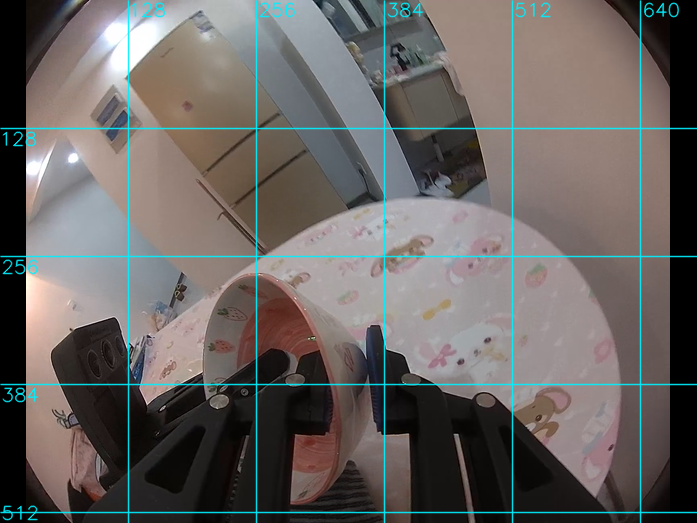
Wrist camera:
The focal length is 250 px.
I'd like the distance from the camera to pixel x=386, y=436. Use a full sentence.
Seen from the camera, pixel x=386, y=436 lies at a depth of 0.202 metres.
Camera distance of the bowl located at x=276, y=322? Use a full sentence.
The scene depth at the bowl located at x=276, y=322 is 0.152 metres.
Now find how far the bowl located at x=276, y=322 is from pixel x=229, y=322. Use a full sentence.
Measured point to point, pixel x=229, y=322 and the bowl located at x=276, y=322 are 0.031 metres apart.
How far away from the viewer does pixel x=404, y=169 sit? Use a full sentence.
From the lens, pixel x=404, y=169 is about 1.467 metres away.
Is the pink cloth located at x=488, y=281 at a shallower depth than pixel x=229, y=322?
No.
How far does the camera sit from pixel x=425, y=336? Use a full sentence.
In this image, the depth of pixel x=425, y=336 is roughly 0.258 metres.
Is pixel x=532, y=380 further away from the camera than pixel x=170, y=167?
No.
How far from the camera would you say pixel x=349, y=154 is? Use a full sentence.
From the viewpoint of this photo, pixel x=349, y=154 is 1.627 metres away.
